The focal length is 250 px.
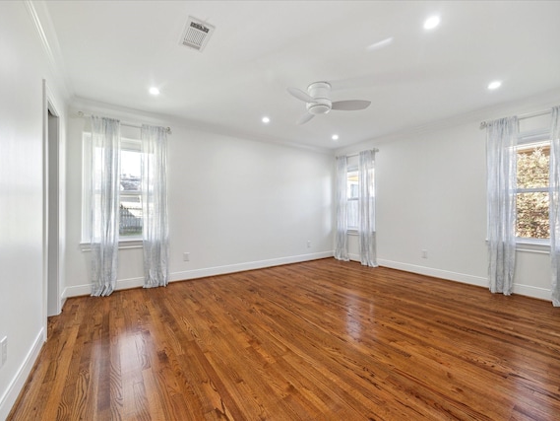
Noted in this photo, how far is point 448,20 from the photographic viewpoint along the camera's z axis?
202cm

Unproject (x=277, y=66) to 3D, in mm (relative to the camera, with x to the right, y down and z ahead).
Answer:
(-31, -1539, 2687)

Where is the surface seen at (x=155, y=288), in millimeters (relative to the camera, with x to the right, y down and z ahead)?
(-1930, 1211, 3939)

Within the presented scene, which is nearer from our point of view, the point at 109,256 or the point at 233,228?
the point at 109,256

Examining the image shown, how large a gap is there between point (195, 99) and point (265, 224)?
2.72 metres

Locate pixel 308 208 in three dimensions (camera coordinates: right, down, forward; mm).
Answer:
(685, -47, 5997)

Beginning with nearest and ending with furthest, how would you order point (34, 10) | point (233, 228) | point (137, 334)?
point (34, 10), point (137, 334), point (233, 228)

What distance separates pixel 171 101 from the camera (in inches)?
141

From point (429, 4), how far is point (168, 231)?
413 centimetres

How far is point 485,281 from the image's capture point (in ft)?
12.5

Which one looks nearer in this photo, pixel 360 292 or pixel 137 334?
pixel 137 334

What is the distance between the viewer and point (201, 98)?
11.4 ft

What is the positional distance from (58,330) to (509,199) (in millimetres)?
5758

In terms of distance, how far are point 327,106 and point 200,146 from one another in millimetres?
2512

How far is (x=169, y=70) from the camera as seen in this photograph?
2794mm

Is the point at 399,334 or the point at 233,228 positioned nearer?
the point at 399,334

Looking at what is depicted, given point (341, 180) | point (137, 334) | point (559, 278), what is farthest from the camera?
point (341, 180)

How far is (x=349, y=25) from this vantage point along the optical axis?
208cm

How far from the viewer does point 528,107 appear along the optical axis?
11.3 ft

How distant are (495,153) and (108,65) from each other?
5.19m

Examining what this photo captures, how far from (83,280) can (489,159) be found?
623 centimetres

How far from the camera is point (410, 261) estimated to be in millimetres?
4784

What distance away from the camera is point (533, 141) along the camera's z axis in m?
3.51
